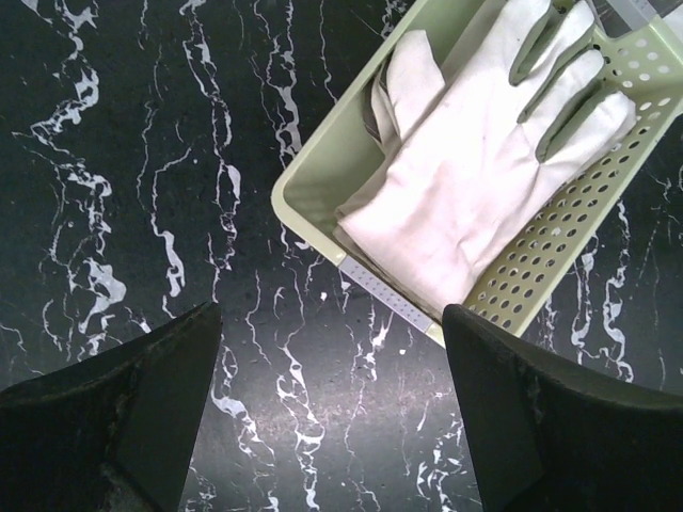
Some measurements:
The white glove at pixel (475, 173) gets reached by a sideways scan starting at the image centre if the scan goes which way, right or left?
right

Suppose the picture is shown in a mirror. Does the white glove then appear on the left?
yes

